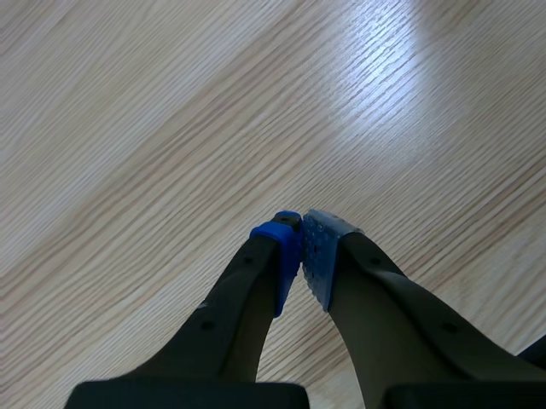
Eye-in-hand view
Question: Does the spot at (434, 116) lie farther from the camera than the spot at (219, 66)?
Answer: No

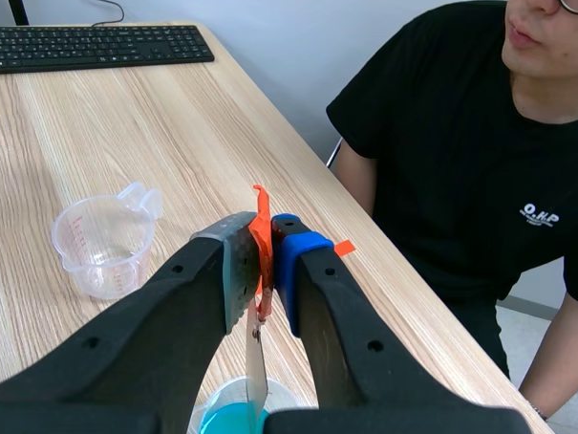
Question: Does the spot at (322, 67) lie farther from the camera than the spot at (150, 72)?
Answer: Yes

